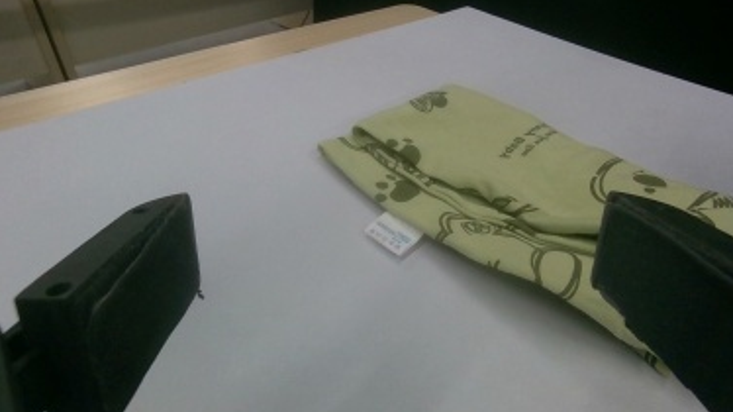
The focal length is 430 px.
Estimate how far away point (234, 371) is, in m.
0.173
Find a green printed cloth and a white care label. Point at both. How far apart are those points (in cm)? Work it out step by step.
Green printed cloth: pixel (471, 167), depth: about 26.2 cm
White care label: pixel (389, 230), depth: about 23.4 cm
Gap across the image: about 6.4 cm
Depth gap = 26.2 - 23.4 = 2.8 cm
Distance = sqrt(gap across the image^2 + depth gap^2) = sqrt(6.4^2 + 2.8^2) = 7.0 cm
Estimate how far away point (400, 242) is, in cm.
22.8
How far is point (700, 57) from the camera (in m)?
0.631
